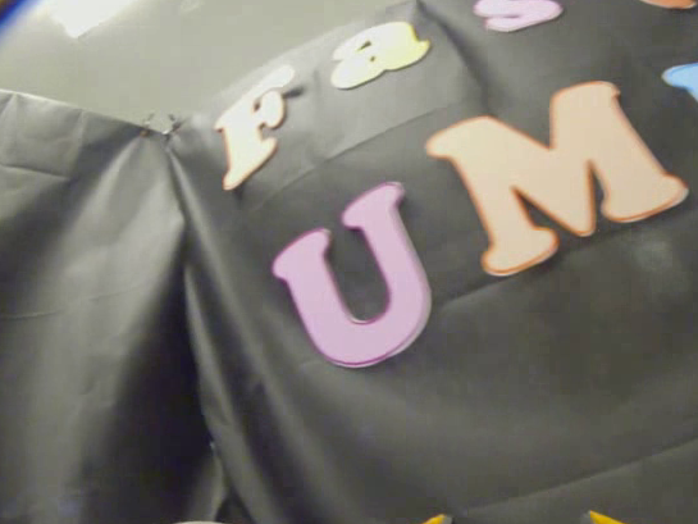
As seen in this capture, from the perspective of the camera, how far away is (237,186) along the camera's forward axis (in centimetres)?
95.1

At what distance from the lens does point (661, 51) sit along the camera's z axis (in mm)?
534

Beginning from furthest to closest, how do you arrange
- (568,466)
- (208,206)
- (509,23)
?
(208,206) → (509,23) → (568,466)

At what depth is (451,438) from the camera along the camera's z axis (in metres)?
0.54

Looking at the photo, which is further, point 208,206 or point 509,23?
point 208,206

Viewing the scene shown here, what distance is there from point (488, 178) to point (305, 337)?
44.1 cm

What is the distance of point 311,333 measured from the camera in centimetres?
72.9

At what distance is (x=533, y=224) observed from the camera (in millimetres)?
562

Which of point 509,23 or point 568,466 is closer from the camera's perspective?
point 568,466

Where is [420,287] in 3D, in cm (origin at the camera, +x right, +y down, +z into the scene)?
(11.1, 4.5, 62.9)

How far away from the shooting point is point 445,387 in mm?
566

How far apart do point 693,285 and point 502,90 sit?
50.8cm

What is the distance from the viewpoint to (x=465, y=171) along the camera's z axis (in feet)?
2.10

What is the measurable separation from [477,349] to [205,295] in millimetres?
649

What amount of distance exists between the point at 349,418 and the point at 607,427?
41.0 centimetres

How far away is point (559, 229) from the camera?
0.54 meters

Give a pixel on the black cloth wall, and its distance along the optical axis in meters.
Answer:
[662,374], 0.405 meters

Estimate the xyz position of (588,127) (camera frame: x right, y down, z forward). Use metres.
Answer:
(0.354, -0.270, 0.558)
